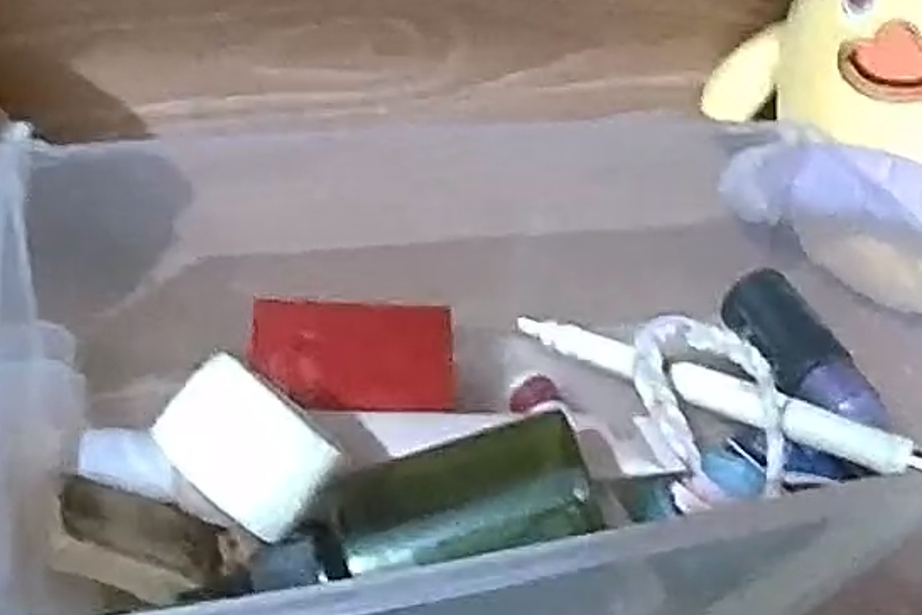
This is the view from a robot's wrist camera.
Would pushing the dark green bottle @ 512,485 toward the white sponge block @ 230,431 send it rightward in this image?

No

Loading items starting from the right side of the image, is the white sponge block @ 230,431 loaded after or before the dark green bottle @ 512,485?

After

